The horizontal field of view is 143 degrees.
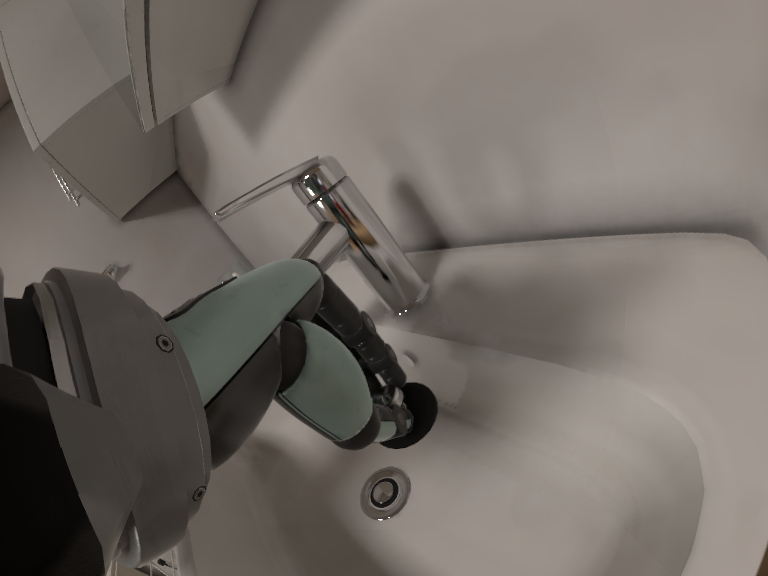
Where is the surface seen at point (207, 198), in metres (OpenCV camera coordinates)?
(-0.639, -0.324, 0.958)

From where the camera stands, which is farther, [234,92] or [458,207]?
[234,92]

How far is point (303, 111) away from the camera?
324 mm

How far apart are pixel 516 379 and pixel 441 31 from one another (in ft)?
0.827

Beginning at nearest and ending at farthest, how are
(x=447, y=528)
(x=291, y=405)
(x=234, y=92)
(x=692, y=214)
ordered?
(x=291, y=405), (x=692, y=214), (x=447, y=528), (x=234, y=92)

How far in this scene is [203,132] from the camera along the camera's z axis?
560mm

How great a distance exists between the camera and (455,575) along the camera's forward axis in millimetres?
173

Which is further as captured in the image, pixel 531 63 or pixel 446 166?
pixel 446 166

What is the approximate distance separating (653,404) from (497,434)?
0.179 m

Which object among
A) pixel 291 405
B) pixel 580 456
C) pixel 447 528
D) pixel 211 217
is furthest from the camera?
pixel 211 217

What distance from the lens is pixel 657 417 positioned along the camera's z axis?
0.095 m

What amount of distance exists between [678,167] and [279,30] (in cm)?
38.1

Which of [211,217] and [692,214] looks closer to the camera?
[692,214]

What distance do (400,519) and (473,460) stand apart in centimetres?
9.7

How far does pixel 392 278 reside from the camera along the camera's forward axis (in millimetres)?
262

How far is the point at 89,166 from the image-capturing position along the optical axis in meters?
0.452

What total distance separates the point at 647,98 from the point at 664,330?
0.136m

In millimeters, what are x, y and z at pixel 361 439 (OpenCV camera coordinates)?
(-8, 57, 105)

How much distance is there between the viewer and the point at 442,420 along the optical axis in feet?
1.030

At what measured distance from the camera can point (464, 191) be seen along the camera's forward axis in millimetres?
273

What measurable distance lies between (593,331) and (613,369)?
28 millimetres

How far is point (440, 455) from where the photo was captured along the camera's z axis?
0.944 feet

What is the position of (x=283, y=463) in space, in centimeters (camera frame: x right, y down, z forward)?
(-15.5, 27.1, 40.5)
